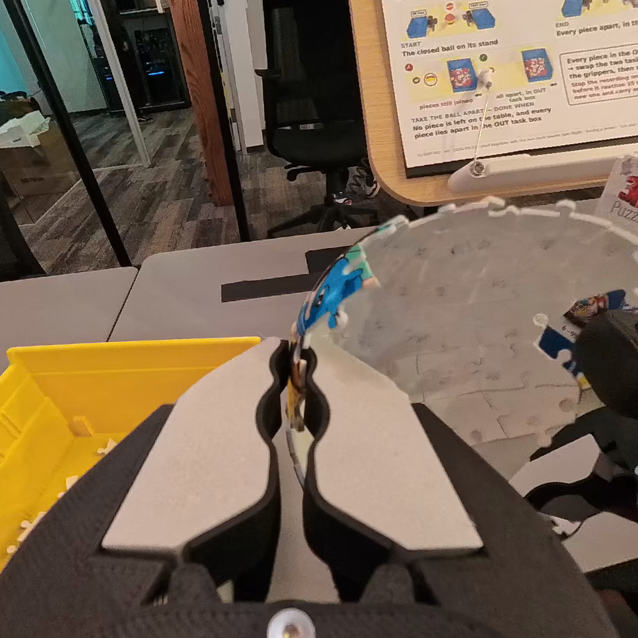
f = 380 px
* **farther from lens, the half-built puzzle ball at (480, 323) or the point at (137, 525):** the half-built puzzle ball at (480, 323)
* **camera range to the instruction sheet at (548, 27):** 377 millimetres
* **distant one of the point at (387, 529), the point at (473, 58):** the point at (473, 58)
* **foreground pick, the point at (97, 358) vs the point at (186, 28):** the point at (97, 358)
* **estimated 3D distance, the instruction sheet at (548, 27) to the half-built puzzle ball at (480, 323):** 342 millimetres
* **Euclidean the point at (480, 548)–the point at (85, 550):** 65 millimetres
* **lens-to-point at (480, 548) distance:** 60 millimetres
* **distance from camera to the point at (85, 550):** 55 millimetres
